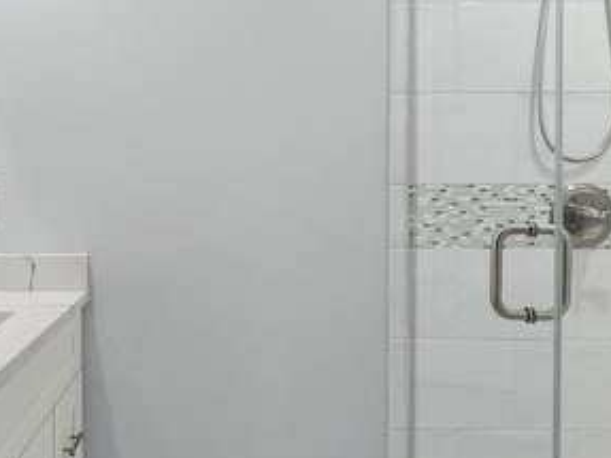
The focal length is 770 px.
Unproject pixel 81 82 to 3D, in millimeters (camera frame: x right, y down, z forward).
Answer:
(-625, -411, 2075)

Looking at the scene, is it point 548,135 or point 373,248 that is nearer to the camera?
point 548,135

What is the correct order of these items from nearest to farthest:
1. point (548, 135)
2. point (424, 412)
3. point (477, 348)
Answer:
1. point (548, 135)
2. point (477, 348)
3. point (424, 412)

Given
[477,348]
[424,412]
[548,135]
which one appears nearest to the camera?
[548,135]

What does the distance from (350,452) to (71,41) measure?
1393 millimetres

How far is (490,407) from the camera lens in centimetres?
172

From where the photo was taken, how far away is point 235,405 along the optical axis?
2.19 metres

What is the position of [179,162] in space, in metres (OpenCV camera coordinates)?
(-0.35, -0.19, 2.13)

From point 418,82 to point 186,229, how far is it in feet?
2.44

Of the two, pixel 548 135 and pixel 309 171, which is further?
pixel 309 171

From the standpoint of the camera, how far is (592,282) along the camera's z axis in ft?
7.03

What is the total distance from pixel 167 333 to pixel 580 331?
1091mm

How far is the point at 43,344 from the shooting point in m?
1.54

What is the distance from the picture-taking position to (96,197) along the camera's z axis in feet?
6.89

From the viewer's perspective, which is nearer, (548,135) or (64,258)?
(548,135)

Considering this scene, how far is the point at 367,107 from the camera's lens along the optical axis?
7.16ft

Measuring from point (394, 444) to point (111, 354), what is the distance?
0.83 metres

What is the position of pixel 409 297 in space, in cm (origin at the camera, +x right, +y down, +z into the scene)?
(28, 18, 218)

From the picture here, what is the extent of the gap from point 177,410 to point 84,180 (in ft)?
2.29

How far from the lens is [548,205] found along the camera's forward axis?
150 centimetres

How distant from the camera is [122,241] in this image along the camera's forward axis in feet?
6.95

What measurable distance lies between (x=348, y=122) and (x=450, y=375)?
2.39ft

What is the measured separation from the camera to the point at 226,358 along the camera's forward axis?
2.18 metres
